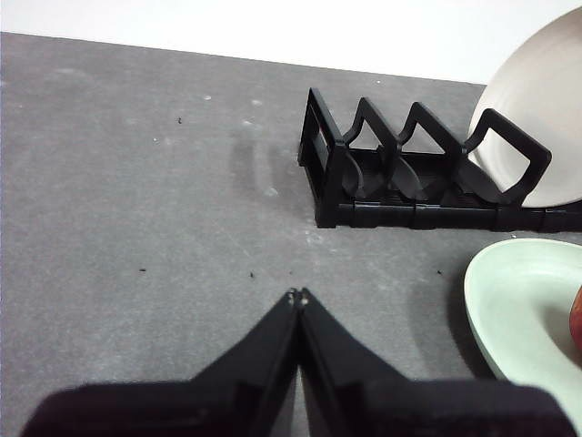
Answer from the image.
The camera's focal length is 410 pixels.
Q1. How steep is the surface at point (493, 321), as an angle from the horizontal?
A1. 13°

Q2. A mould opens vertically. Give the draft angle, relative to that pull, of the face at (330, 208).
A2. 10°

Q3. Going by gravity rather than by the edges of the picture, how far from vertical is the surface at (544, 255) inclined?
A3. 48°

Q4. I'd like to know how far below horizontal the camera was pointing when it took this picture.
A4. 36°

